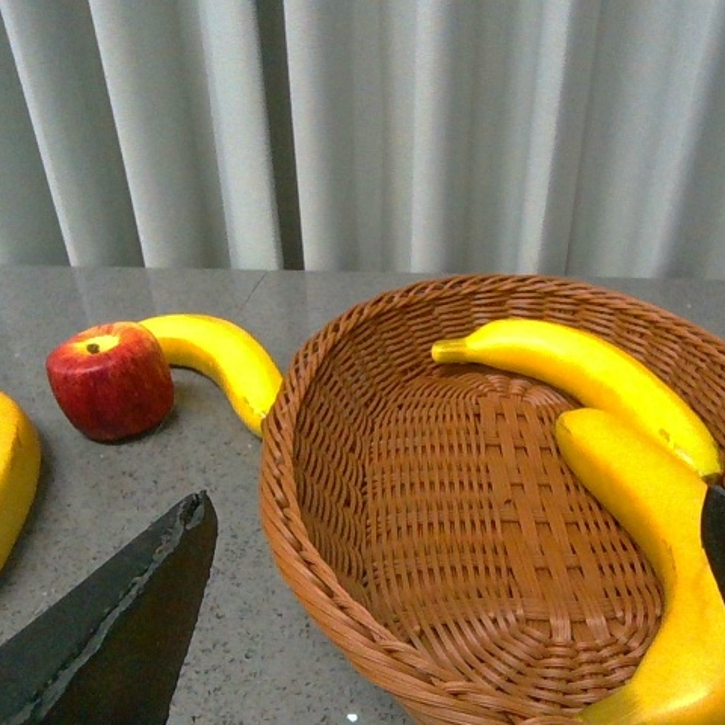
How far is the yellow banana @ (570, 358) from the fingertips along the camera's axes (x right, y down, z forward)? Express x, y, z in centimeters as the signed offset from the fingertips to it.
(10.5, -3.0, 28.0)
